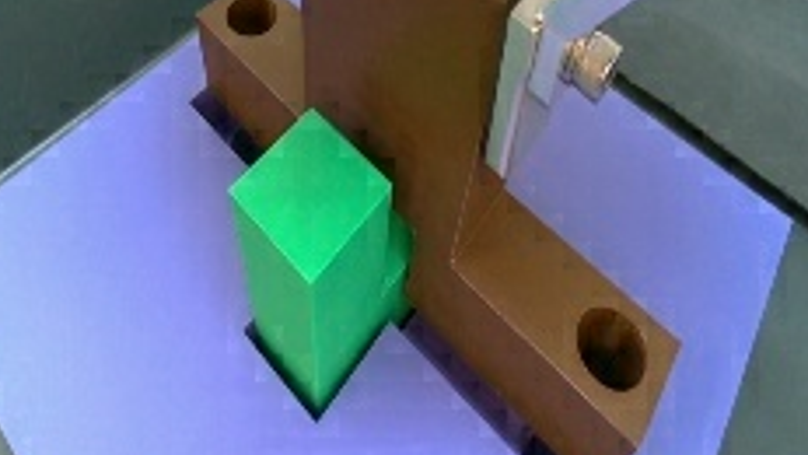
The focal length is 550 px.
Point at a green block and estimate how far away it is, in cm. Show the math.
Position in the image: (313, 215)
Edges: (249, 274), (387, 247)
Apparent size = sqrt((387 - 249)^2 + (274 - 247)^2) = 141 px
Real size ≈ 3.8 cm
Depth = focal length * real size / apparent size = 550 * 3.8 / 141 = 14.8 cm
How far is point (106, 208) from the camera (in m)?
0.196
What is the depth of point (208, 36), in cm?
20.7
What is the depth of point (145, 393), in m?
0.165
